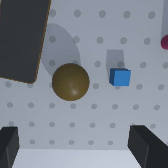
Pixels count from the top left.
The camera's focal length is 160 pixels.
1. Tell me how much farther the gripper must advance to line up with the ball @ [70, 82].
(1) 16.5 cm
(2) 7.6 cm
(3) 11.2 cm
3
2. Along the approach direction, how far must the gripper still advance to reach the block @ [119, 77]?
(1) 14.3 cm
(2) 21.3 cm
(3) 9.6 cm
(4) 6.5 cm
1
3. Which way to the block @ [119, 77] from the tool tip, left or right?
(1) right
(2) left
1
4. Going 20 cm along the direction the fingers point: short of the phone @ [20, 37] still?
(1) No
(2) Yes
1
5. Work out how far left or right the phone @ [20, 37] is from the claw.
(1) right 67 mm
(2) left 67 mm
2
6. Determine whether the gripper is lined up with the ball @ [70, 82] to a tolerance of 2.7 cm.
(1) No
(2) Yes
2
